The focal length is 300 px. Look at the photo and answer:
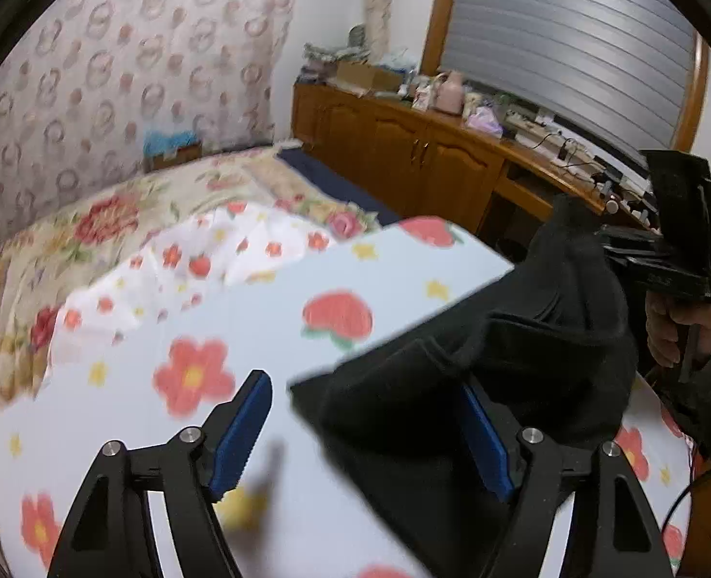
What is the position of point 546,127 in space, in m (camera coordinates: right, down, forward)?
(0.925, -0.802, 1.072)

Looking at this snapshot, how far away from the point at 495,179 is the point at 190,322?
1.127m

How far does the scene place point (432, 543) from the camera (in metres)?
0.095

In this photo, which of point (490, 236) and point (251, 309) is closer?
point (251, 309)

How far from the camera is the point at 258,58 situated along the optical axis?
1.313m

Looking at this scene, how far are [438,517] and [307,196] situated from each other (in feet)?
2.834

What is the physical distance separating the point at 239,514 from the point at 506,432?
122 mm

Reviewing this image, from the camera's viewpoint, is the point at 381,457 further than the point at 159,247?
No

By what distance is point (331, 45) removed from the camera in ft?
4.892

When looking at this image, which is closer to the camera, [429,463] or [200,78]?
[429,463]

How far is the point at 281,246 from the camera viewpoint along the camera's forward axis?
1.838 feet

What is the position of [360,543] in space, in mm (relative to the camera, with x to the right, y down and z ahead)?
(1, 118, 101)

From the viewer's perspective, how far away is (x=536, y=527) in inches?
1.45

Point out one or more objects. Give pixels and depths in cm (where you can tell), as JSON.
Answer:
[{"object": "strawberry-print sheet", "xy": [126, 435], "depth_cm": 11.2}, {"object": "wooden cabinet", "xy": [407, 145], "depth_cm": 123.4}, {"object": "black garment", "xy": [537, 343]}, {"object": "floral bedspread", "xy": [102, 218]}]

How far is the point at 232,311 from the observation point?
0.188 metres

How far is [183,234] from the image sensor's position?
54.5 cm

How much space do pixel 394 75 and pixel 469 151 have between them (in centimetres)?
69.8

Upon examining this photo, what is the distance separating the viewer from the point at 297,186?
904 mm
